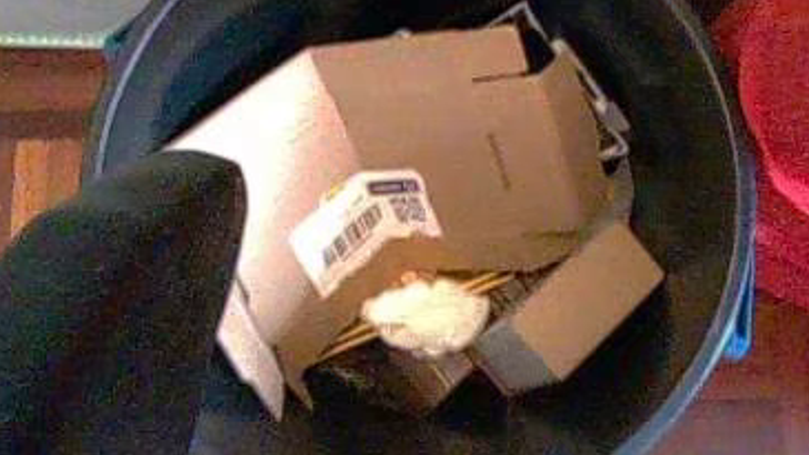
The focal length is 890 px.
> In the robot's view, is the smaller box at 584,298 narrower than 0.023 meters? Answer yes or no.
No.
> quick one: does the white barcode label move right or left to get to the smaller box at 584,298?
Right.
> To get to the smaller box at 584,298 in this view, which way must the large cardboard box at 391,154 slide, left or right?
Right.
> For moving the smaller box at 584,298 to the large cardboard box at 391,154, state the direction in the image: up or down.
Up.
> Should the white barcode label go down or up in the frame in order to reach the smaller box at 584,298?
Down.
